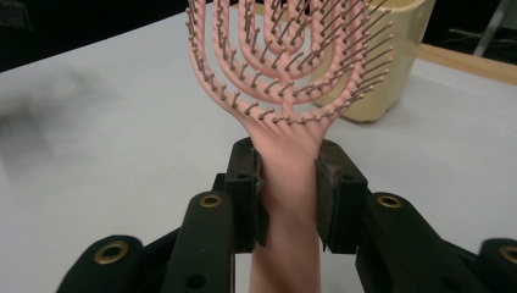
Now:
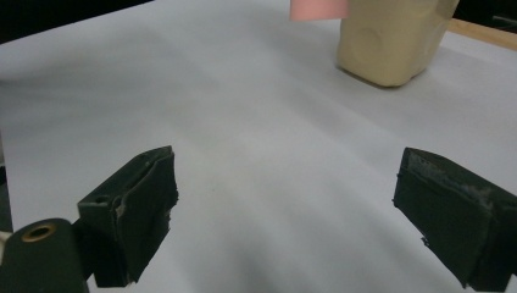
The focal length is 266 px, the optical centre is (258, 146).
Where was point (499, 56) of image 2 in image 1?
[465, 83]
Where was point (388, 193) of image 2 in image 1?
hidden
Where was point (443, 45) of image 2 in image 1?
[413, 73]
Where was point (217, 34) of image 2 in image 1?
[185, 70]
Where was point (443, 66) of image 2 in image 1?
[414, 95]
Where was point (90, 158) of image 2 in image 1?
[42, 228]
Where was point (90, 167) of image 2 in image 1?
[41, 241]
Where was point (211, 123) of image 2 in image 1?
[180, 175]
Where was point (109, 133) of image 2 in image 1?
[65, 195]
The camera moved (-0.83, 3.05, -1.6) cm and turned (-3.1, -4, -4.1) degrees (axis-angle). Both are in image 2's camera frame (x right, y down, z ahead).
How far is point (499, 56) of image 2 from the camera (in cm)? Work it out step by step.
Match in image 1: (465, 83)
Lens distortion: small
With the camera's turn undone = (465, 83) rotated by (3.1, 4, 4.1) degrees = (505, 80)
Shift in y = 80 - 56 = 24 px
Pixels from centre = 80 - 146 = -66 px
Depth = (focal length * move down - pixels from centre * move ahead) / shift = (266 * 3.05 - (-66) * (-1.6)) / 24 = (811.3 - 105.6) / 24 = 705.7 / 24 = 29.4 cm
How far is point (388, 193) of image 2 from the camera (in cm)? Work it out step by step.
Match in image 1: hidden, so can't triangulate
Estimated depth ~ 19.0 cm
